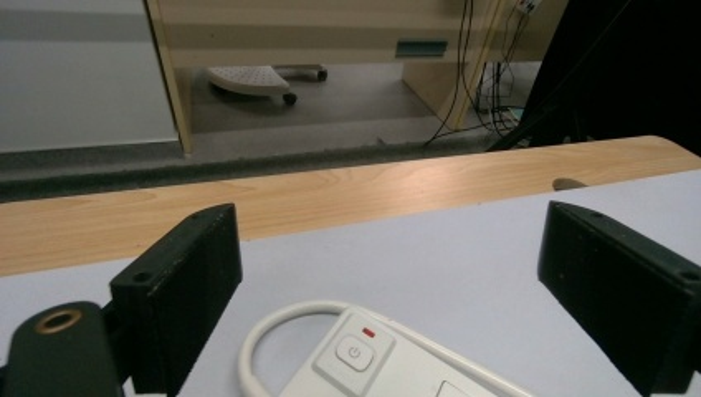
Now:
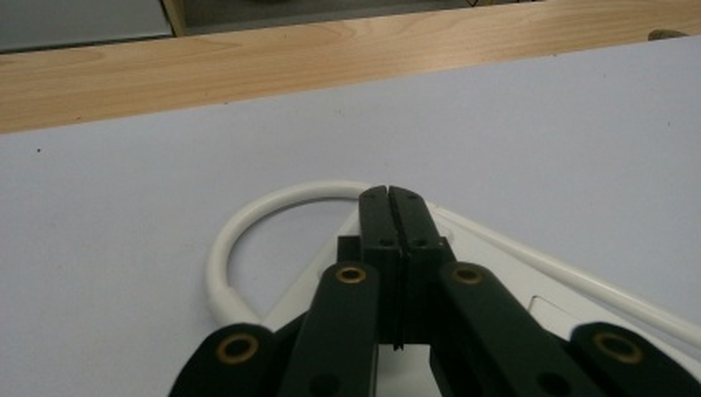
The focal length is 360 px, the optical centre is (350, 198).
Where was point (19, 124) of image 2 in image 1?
[95, 250]
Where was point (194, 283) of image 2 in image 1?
[227, 373]
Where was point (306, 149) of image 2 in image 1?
[304, 276]
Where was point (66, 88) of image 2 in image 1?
[129, 221]
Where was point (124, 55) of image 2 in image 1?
[171, 195]
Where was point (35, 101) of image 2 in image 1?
[107, 232]
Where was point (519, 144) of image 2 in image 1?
[450, 272]
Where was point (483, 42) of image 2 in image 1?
[433, 187]
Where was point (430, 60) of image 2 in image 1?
[394, 201]
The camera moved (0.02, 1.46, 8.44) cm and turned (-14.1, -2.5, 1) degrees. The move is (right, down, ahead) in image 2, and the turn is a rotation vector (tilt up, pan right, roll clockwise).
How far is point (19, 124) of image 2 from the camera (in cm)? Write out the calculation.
In image 1: (95, 250)
Lens distortion: small
Corrected for the turn = (95, 250) rotated by (14.1, 2.5, -1) degrees = (120, 165)
Parallax in x = 120 − 19 = 101 px
Pixels from centre = 120 − 350 = -230 px
Depth = (focal length × move right − pixels from centre × move ahead) / parallax = (360 × 0.02 − (-230) × 8.44) / 101 = (7.2 − (-1941.2)) / 101 = 1948.4 / 101 = 19.3 cm
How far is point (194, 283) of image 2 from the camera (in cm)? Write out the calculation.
In image 1: (227, 373)
Lens distortion: small
Corrected for the turn = (227, 373) rotated by (14.1, 2.5, -1) degrees = (256, 274)
Parallax in x = 256 − 194 = 62 px
Pixels from centre = 256 − 350 = -94 px
Depth = (focal length × move right − pixels from centre × move ahead) / parallax = (360 × 0.02 − (-94) × 8.44) / 62 = (7.2 − (-793.36)) / 62 = 800.56 / 62 = 12.9 cm
